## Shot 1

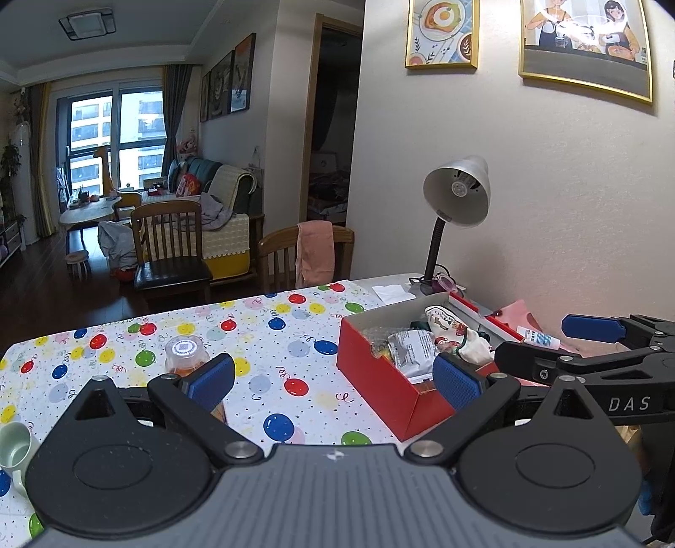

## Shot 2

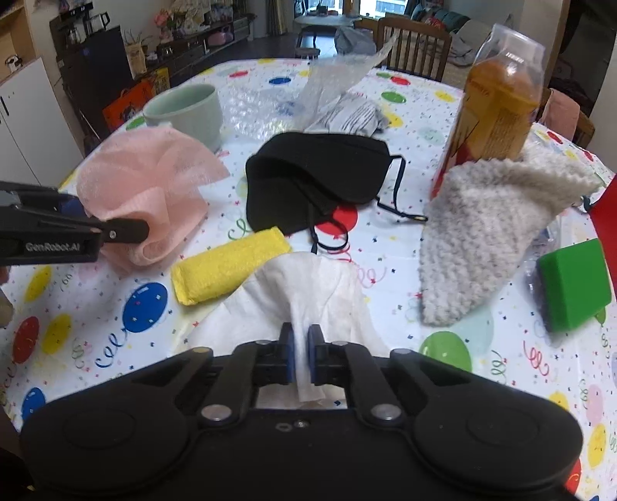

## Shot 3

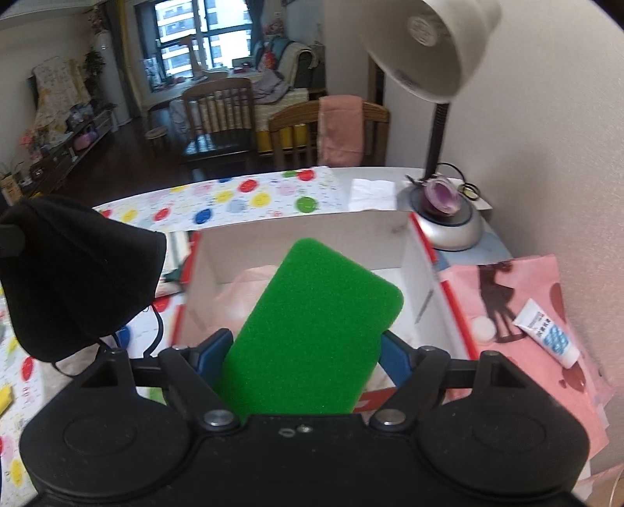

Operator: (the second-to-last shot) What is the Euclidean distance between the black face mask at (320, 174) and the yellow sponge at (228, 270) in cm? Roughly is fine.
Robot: Around 12 centimeters.
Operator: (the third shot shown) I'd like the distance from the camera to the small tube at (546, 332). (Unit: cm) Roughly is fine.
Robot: Around 29 centimeters.
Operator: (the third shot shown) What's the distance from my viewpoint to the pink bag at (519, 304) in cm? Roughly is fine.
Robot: Around 33 centimeters.
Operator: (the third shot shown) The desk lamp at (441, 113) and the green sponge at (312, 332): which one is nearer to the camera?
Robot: The green sponge.
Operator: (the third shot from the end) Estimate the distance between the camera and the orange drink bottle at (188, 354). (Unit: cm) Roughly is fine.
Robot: Around 29 centimeters.
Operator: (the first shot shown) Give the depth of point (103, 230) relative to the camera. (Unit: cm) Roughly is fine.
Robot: Around 198 centimeters.
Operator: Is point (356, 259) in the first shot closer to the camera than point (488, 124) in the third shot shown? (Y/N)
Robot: N.
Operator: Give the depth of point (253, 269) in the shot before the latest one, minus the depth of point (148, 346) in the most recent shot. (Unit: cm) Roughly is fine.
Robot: -15 centimeters.
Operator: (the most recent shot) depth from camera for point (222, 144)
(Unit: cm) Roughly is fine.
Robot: Around 151 centimeters.
